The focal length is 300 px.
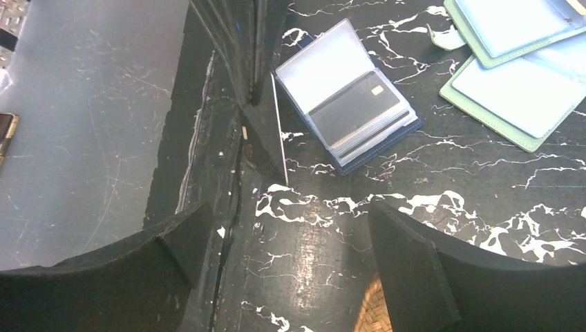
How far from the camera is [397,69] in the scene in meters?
0.337

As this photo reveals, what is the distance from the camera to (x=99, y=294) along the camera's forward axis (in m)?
0.062

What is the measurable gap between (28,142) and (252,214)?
0.424 metres

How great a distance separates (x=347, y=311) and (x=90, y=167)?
0.404m

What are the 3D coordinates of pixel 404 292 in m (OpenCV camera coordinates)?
(0.038, 0.042, 0.102)

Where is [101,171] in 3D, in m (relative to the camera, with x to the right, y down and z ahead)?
(-0.277, 0.003, 0.428)

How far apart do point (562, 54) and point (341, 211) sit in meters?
0.260

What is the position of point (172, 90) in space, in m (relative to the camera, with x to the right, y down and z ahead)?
(-0.171, -0.110, 0.422)

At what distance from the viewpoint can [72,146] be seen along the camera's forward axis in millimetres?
456

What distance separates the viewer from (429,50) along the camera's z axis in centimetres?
33.2

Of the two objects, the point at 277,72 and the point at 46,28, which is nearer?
the point at 277,72

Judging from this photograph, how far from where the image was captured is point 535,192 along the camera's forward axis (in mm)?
273

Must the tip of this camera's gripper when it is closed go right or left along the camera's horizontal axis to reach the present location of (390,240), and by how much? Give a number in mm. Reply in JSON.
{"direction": "right", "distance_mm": 45}

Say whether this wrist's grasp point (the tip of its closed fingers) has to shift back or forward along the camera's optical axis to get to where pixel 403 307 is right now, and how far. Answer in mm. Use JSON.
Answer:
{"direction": "back", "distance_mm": 46}

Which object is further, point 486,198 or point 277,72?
point 277,72

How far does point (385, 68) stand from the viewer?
34.1 cm

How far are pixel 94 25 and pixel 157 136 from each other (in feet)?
0.882

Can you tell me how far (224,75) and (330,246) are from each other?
10.38 inches

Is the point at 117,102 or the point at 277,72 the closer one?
the point at 277,72

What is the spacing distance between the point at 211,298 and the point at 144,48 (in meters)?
0.380

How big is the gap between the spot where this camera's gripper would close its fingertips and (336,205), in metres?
0.183

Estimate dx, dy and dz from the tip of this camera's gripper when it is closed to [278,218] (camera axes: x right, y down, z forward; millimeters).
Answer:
(-9, 38, 189)

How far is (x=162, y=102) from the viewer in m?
0.423

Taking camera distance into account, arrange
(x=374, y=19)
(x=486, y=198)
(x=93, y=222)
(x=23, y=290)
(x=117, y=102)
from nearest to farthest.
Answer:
1. (x=23, y=290)
2. (x=486, y=198)
3. (x=374, y=19)
4. (x=93, y=222)
5. (x=117, y=102)

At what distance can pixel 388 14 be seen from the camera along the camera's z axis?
13.99 inches

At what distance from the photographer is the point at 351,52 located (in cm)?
32.9

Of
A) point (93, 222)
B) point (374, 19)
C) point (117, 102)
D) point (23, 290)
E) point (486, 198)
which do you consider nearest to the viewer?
point (23, 290)
